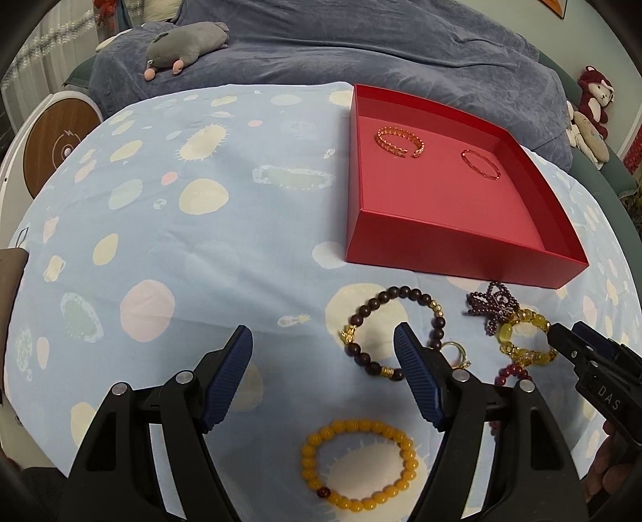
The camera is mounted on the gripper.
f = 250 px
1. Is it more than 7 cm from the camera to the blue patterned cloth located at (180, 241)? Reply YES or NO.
YES
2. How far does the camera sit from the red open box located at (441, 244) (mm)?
I'd estimate 137 mm.
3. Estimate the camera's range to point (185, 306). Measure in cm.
I'd estimate 14.0 cm.
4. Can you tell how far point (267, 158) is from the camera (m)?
It's 0.222 m away.
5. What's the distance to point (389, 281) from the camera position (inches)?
Around 6.3 in.
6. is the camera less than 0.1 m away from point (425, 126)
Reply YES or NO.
NO
